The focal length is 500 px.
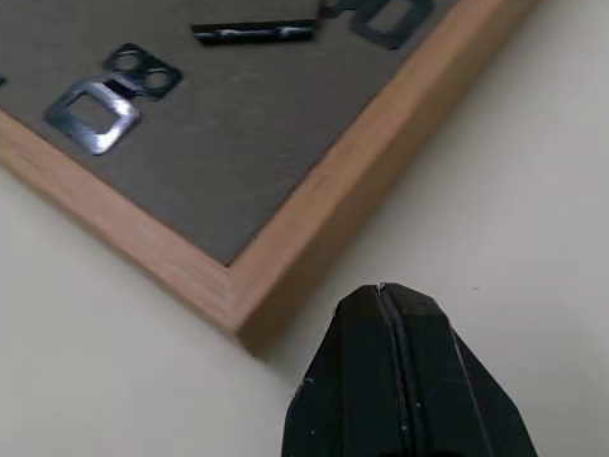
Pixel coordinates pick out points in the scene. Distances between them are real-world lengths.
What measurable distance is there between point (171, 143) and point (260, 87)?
0.024m

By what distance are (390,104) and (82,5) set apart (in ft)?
0.272

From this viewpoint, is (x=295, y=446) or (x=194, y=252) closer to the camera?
(x=295, y=446)

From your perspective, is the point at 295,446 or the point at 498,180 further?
the point at 498,180

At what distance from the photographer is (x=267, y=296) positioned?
0.094m

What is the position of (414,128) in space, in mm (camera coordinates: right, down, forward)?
(26, -23, 117)

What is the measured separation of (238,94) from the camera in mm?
115

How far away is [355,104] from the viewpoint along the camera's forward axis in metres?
0.112

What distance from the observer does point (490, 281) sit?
4.43 inches

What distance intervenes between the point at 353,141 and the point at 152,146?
0.142ft

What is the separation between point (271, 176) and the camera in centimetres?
10.4

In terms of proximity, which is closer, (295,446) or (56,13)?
(295,446)

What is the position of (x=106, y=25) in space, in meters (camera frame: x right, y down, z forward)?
(-0.048, -0.050, 0.127)

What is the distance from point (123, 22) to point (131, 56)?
0.039 feet

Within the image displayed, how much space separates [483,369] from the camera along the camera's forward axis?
6.8 cm

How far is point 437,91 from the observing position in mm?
119

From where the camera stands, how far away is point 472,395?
0.062 meters

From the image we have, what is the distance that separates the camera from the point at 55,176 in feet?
0.353

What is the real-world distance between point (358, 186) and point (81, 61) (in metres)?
0.073

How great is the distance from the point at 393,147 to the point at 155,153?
0.169ft

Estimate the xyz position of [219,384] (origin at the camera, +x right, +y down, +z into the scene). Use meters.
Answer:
(-0.018, 0.034, 0.108)
